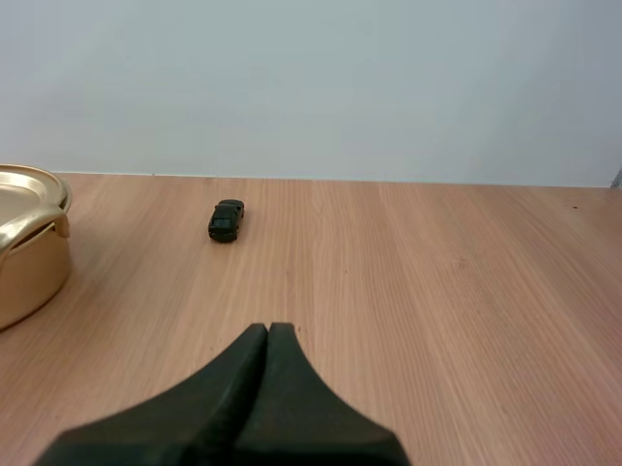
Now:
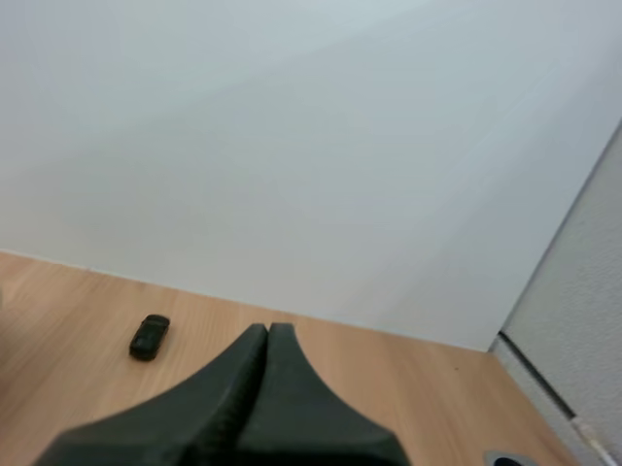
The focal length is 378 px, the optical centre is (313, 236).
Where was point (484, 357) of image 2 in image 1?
[608, 193]
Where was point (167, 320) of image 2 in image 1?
[240, 203]
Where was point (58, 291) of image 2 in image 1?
[131, 196]
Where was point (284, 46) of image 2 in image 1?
out of view
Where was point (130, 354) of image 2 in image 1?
[212, 239]
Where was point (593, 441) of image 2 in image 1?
out of view
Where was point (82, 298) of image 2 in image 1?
[154, 199]
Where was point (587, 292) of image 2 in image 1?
out of view
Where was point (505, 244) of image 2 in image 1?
out of view
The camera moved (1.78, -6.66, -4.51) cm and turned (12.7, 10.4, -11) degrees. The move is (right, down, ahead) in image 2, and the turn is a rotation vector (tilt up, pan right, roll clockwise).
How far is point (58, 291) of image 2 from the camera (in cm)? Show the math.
Same point in image 1: (131, 196)
Lens distortion: small
With the camera's turn undone = (131, 196) rotated by (-12.7, -10.4, 11) degrees = (44, 235)
Parallax in y = 235 - 291 = -56 px
Pixels from centre = 235 - 236 = -1 px
Depth = (focal length * move down - pixels from centre * move ahead) / parallax = (378 * (-6.66) - (-1) * (-4.51)) / (-56) = (-2517.48 - 4.51) / (-56) = -2521.99 / (-56) = 45.0 cm
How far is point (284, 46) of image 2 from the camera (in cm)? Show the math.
Same point in image 1: out of view, so can't triangulate
Estimated depth ≈ 40.8 cm
